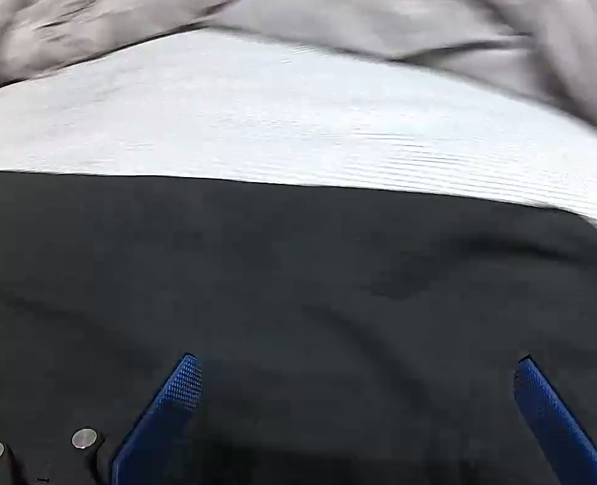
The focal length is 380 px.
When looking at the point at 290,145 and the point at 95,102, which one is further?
the point at 95,102

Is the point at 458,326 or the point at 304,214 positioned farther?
the point at 304,214

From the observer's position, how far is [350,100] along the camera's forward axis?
37.3cm

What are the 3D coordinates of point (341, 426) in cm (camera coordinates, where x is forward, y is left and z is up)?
(13.6, -1.5, -7.2)

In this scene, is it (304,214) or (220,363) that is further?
(304,214)

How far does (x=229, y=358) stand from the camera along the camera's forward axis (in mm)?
160

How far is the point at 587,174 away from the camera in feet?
1.011

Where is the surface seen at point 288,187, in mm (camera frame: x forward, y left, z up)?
(252, 7, 36)

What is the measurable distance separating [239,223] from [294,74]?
0.274m

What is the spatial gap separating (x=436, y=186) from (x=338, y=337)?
0.515 ft

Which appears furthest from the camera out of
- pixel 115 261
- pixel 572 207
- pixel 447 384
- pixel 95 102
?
pixel 95 102

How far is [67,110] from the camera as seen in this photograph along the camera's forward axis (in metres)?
0.391

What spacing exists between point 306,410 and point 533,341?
0.115 meters

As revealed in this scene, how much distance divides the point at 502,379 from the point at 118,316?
0.603ft

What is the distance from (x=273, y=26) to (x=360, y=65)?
0.179 meters

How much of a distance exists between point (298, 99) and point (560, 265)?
0.955 feet

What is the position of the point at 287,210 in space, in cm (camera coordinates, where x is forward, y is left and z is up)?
(23.6, 0.7, 1.9)

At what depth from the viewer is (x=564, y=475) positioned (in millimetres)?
65

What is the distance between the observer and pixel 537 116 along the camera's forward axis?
394mm

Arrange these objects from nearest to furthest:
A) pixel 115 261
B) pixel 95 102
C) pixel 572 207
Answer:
pixel 115 261 < pixel 572 207 < pixel 95 102

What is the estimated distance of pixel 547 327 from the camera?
0.533ft

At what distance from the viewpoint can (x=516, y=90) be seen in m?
0.439

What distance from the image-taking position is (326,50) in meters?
0.498
